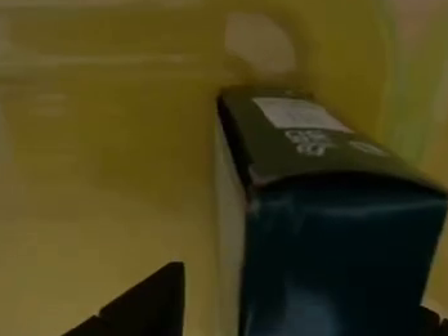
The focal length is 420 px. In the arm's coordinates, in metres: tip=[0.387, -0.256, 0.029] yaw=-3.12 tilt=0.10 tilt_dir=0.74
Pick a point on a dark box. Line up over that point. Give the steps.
Dark box: at (332, 237)
Where the gripper would land: (264, 286)
Gap right in the picture ≈ 0.009 m
Gap up in the picture ≈ 0.035 m
Picture right, in the arm's axes = (cos(yaw), sin(yaw)) = (cos(-3.12), sin(-3.12)) = (-1.000, -0.022)
Picture up, in the arm's axes = (-sin(yaw), cos(yaw)) = (0.022, -1.000)
Move = gap right × picture right + gap up × picture up = 0.009 × (-1.000, -0.022) + 0.035 × (0.022, -1.000) = (-0.008, -0.035) m
Target = tip + move = (0.387, -0.256) + (-0.008, -0.035) = (0.379, -0.291) m
Length of the move = √((-0.008)² + (-0.035)²) = 0.036 m
Lined up already (within 0.02 m)? 0.036 ≥ 0.02, so no
